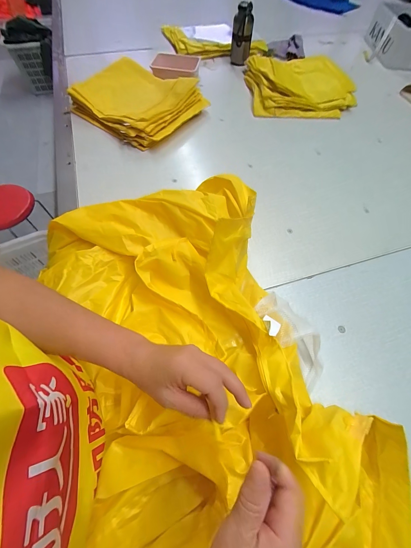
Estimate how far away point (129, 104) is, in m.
0.72
